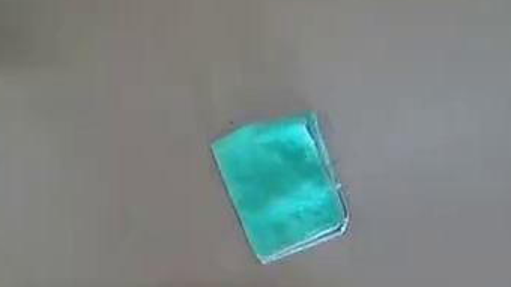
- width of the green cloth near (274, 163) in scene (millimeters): 115
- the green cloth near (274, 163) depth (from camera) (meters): 0.636
